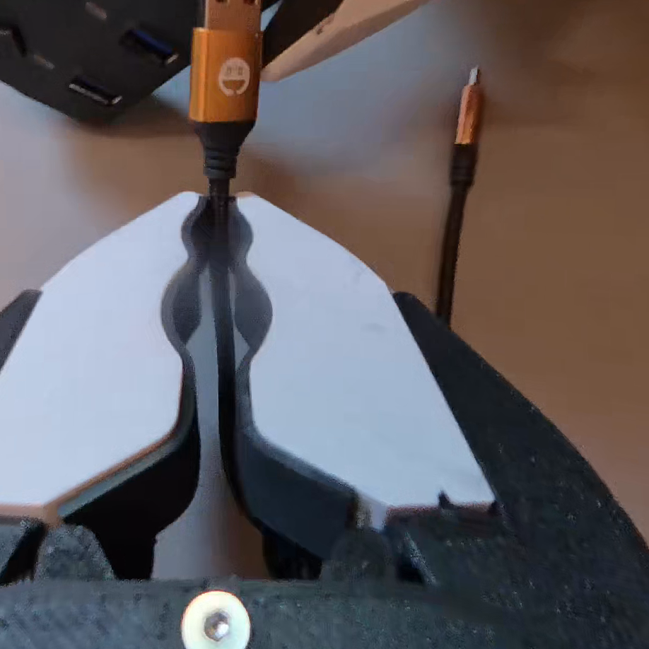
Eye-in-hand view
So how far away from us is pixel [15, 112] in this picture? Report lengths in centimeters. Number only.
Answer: 14.0
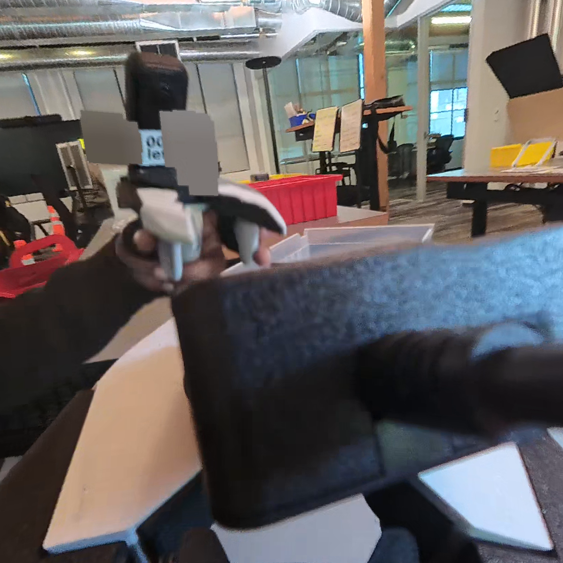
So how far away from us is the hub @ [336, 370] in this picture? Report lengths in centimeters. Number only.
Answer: 5.3
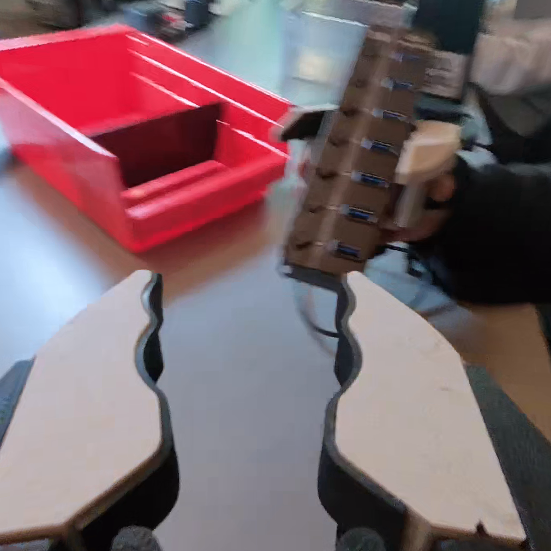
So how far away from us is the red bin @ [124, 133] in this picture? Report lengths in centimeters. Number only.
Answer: 42.9
